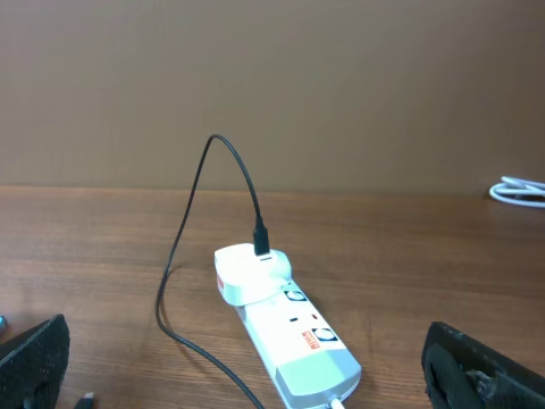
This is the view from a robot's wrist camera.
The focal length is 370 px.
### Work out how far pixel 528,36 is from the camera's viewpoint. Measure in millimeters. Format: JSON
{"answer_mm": 526}

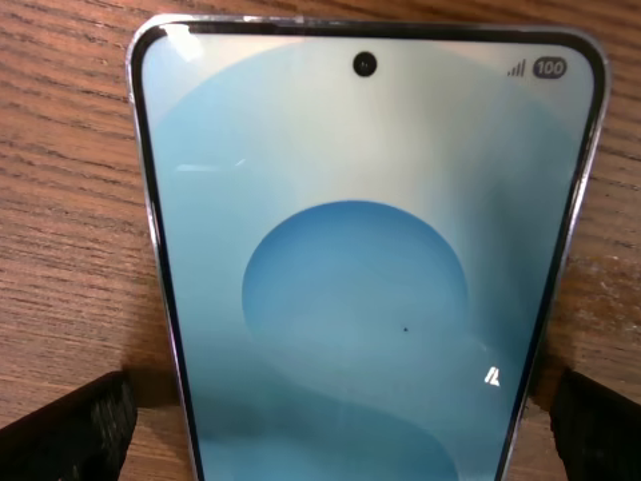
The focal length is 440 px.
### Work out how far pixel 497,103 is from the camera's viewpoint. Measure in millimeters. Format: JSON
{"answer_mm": 68}

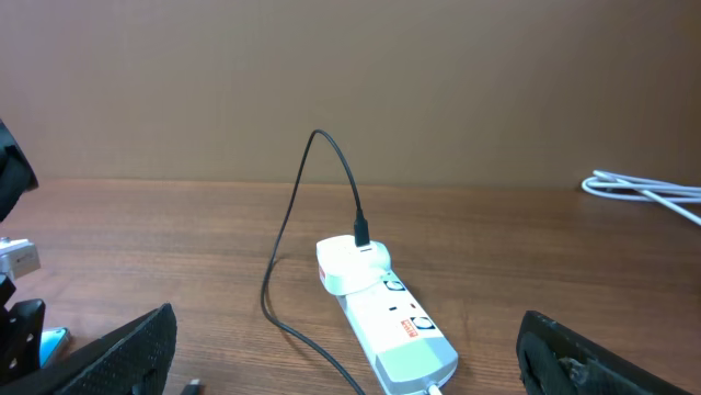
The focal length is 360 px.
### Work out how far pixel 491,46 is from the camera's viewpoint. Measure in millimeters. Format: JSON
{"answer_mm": 525}

